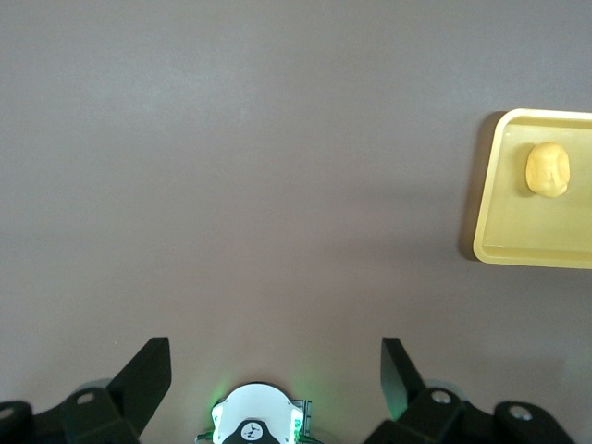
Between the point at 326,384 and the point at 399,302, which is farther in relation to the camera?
the point at 326,384

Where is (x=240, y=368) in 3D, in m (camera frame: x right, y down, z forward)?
(-0.117, 0.284, 0.711)

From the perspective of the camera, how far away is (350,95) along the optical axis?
581 mm

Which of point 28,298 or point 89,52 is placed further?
point 28,298

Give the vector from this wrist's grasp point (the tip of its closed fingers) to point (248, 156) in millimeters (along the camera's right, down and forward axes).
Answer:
(-75, -179, 443)

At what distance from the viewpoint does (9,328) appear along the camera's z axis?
2.289 feet

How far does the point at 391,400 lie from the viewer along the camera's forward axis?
133 mm

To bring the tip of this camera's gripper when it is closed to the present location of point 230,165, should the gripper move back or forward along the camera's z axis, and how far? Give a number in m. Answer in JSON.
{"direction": "forward", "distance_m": 0.447}

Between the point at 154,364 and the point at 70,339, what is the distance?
28.12 inches

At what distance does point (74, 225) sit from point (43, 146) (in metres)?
0.142

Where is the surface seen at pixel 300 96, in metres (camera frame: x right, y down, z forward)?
(0.002, -0.210, 0.583)

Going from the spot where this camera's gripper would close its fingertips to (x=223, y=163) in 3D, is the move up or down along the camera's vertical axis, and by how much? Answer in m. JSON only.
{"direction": "up", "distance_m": 0.169}

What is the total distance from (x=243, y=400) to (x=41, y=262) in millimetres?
463

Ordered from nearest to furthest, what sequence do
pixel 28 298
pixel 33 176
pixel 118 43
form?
pixel 118 43 → pixel 33 176 → pixel 28 298

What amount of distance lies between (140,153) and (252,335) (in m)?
0.390

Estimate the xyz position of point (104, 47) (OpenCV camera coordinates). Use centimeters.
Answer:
(-31.0, -28.5, 56.7)

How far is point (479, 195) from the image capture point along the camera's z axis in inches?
24.32

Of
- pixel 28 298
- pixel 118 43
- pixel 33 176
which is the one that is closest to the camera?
pixel 118 43

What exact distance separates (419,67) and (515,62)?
152 mm

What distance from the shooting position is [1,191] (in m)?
0.629

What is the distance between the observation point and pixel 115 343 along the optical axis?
703mm

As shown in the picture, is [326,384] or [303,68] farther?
[326,384]

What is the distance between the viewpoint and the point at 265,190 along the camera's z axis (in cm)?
62.1

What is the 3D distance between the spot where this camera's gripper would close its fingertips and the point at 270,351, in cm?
56.7

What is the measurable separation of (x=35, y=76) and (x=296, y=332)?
24.70 inches

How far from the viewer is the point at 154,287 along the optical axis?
2.199 ft

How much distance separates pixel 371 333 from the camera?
0.685m
